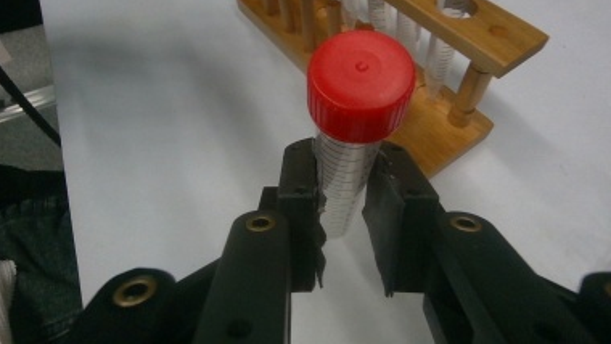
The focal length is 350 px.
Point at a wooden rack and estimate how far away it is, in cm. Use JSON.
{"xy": [287, 5], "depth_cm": 27.0}
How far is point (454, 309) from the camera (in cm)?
6.8
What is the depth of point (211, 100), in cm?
27.3
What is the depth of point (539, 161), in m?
0.23
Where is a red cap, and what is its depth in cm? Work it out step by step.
Pixel: (362, 68)
Opposite edges: (360, 31), (360, 142)
Size in the image = 142 − 31 = 111 px
Actual size ≈ 1.9 cm
Distance = focal length × actual size / size in the image = 350 × 1.9 / 111 = 6.0 cm
